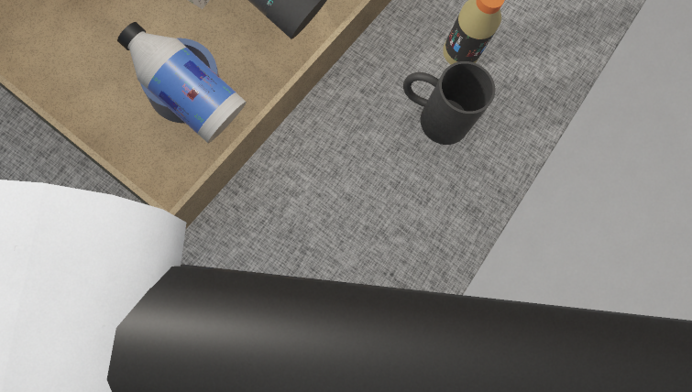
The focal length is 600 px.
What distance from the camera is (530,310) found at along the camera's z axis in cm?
28.9

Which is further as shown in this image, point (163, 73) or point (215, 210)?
point (215, 210)

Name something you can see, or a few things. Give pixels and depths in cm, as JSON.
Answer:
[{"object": "mug", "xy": [461, 92], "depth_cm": 76.0}, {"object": "bottle", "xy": [475, 26], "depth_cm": 71.2}]

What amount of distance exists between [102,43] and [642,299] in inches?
48.51

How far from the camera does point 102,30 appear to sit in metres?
0.771

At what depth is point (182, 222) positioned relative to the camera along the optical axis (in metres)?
0.265

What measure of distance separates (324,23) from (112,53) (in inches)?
10.95

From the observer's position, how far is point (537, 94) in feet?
2.642

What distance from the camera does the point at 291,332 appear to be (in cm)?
24.1

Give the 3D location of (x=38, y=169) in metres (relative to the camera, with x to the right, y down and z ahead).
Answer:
(-0.370, -0.032, 0.721)

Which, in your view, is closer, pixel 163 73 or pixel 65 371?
pixel 65 371

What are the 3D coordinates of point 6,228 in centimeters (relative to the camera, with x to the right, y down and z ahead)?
(-12.0, 1.1, 21.1)

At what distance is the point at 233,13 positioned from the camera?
794 mm

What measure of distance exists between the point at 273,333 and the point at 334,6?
2.134ft

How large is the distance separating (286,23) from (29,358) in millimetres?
564

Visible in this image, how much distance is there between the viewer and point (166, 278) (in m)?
0.246

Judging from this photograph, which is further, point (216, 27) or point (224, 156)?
point (216, 27)

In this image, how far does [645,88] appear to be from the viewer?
4.949ft
